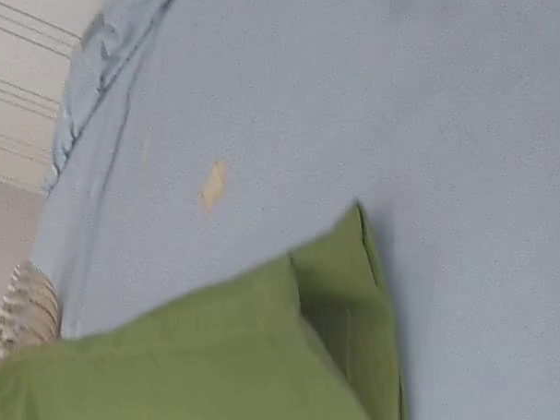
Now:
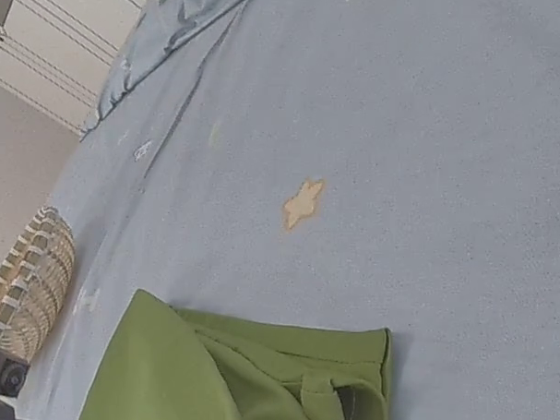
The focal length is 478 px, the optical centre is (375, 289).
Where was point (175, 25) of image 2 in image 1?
[101, 64]
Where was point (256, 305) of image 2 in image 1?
[191, 281]
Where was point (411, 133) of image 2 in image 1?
[283, 92]
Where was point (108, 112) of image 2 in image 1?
[63, 164]
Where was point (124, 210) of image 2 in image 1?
[87, 245]
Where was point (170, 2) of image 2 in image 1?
[91, 44]
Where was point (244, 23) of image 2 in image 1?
[156, 44]
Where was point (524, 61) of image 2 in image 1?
out of view
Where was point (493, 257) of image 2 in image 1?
[348, 170]
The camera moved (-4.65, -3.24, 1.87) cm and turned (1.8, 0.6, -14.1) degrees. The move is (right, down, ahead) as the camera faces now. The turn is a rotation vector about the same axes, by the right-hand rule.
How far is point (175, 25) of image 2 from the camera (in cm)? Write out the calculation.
Match in image 1: (101, 64)
Lens distortion: too large to triangulate
Estimated depth ≈ 79.3 cm
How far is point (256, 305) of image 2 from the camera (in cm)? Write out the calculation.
Match in image 1: (191, 281)
Lens distortion: too large to triangulate
Estimated depth ≈ 26.4 cm
